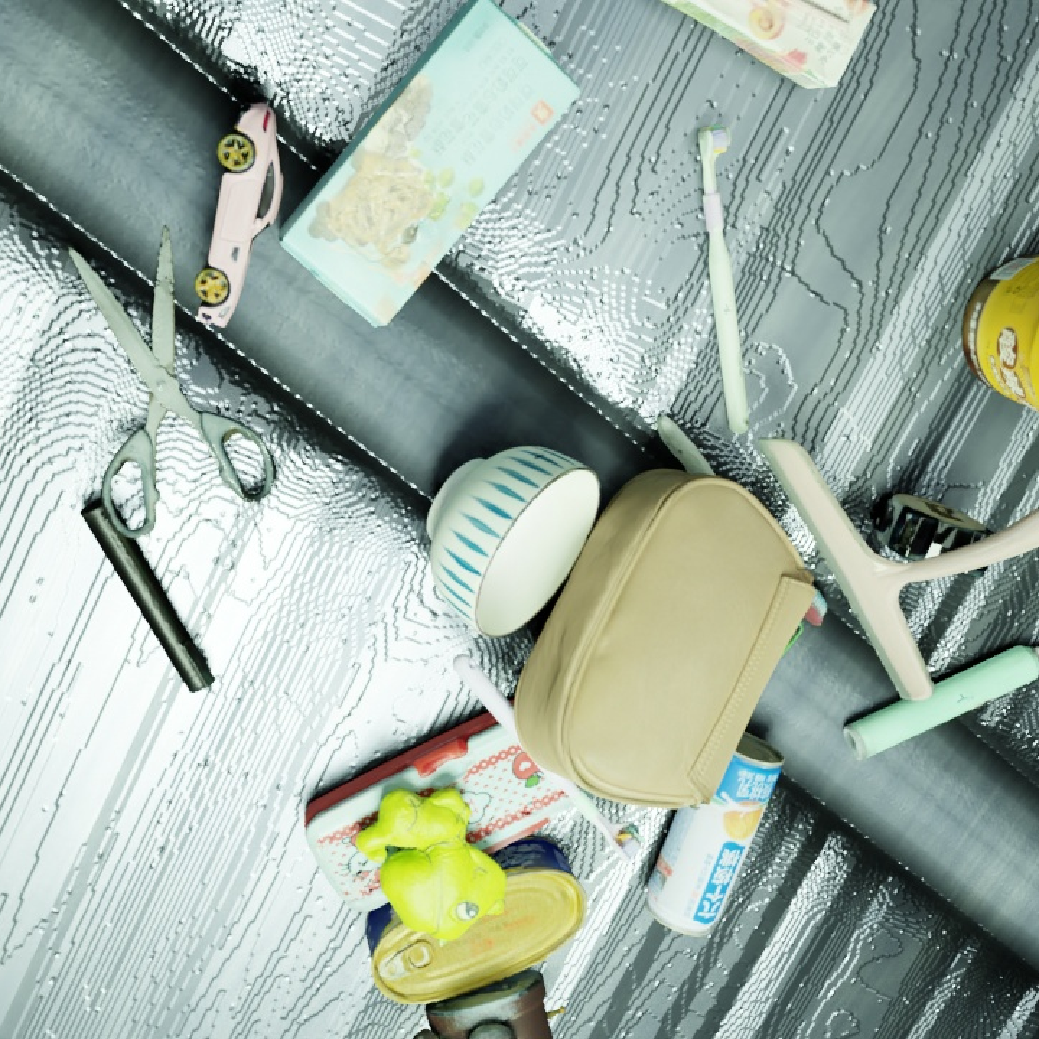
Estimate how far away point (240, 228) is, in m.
0.70
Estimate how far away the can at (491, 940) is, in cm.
88.1
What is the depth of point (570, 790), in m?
0.82
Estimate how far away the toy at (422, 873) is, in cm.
82.5
